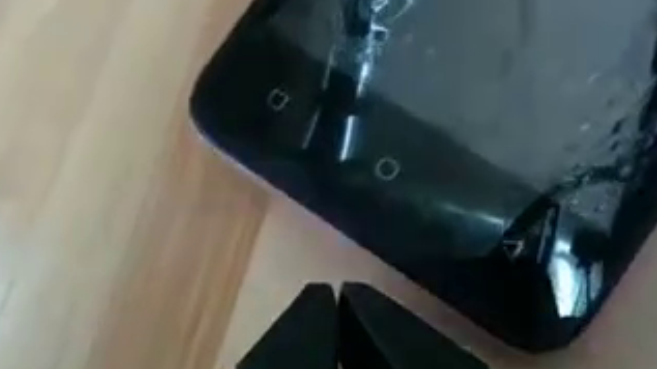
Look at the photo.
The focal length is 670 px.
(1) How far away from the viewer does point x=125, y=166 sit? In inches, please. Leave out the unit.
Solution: 5.3
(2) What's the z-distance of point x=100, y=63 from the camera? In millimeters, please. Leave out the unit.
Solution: 147
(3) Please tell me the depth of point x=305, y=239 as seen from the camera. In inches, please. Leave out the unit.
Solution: 4.8
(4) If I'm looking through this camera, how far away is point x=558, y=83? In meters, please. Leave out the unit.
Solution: 0.113
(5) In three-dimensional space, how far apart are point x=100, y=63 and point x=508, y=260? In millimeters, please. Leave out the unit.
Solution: 97
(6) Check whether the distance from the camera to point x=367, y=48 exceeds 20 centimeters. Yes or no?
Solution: no
